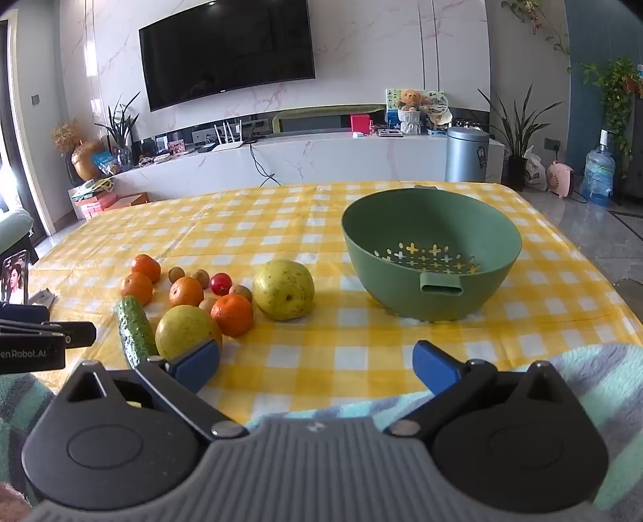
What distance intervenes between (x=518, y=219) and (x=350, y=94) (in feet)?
5.410

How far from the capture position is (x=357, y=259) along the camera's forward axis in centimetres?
28.3

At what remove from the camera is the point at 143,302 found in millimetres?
347

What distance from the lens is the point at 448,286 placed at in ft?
0.692

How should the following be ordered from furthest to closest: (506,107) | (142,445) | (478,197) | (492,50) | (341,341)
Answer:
1. (506,107)
2. (492,50)
3. (478,197)
4. (341,341)
5. (142,445)

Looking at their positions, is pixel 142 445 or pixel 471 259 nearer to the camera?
pixel 142 445

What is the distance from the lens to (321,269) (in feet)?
1.266

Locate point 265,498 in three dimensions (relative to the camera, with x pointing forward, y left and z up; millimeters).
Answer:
(37, 8, -36)

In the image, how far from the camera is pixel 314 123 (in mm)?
1892

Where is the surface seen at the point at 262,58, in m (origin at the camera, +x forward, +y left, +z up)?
(1.534, 0.342, 1.333)

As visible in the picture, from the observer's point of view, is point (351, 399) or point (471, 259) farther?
point (471, 259)

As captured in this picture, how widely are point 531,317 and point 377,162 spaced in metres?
1.635

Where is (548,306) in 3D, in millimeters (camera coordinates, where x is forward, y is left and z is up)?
(279, -275, -43)

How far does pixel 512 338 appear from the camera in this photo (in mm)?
254

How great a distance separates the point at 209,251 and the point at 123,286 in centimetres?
15.5

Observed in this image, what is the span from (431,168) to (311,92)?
91.8 cm

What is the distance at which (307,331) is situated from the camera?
0.298 meters

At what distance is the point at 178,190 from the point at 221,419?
2.188 m

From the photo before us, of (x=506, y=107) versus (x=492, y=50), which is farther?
(x=506, y=107)

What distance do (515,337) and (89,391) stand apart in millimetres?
331

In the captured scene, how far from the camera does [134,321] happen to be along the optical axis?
0.275 meters

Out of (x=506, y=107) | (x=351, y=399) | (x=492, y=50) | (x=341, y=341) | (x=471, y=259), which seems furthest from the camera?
(x=506, y=107)

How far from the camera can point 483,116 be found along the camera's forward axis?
167.9cm
